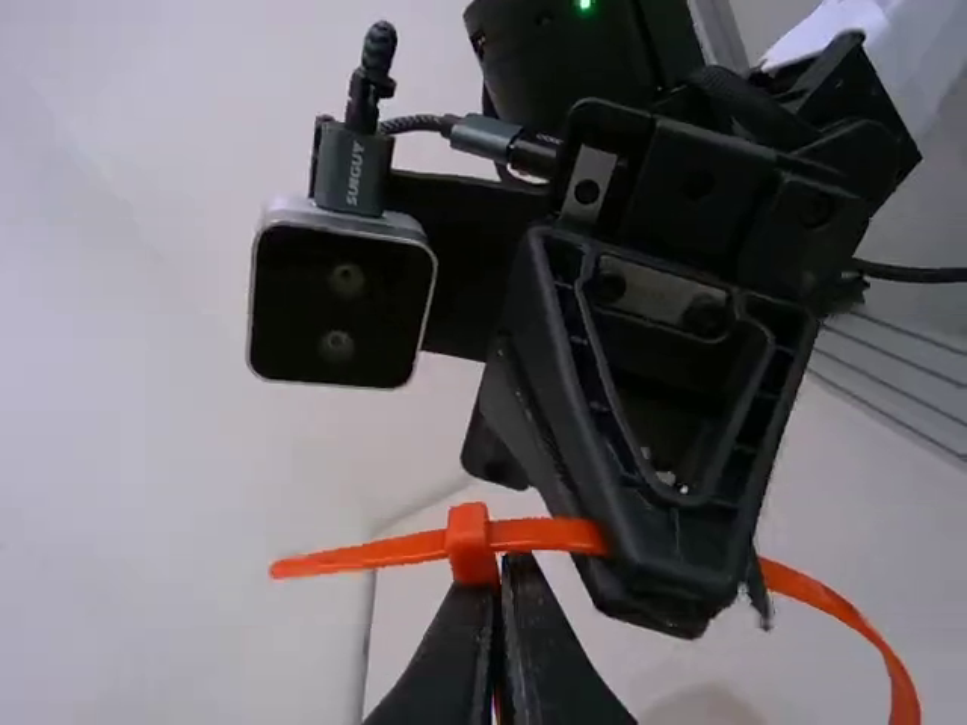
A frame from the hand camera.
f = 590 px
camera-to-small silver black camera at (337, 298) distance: 6 in
